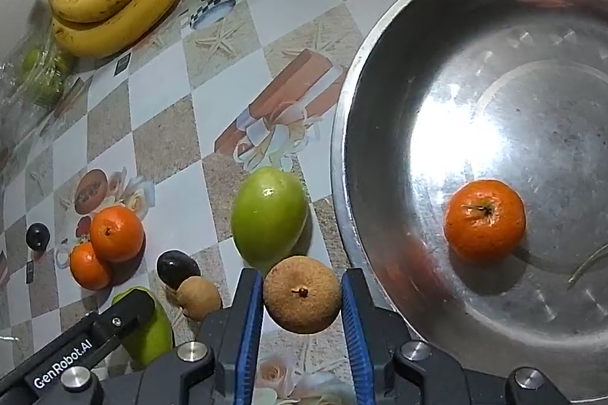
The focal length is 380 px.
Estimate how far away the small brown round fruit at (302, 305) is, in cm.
11.8
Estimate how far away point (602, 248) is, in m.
0.137
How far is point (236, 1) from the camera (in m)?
0.290
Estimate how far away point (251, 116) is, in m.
0.248
